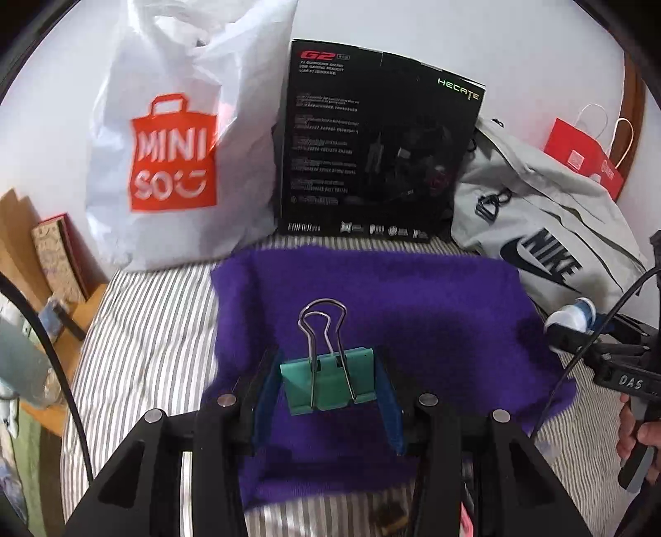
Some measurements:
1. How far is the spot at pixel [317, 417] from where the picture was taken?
That's 6.8 inches.
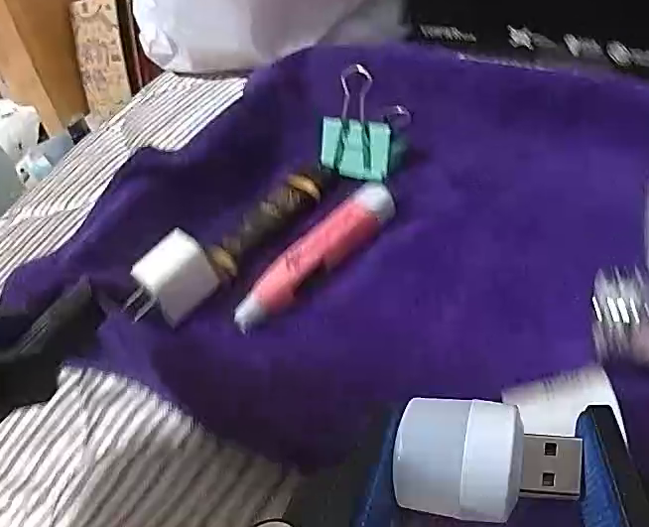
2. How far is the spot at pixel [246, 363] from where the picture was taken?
That's 9.5 inches.
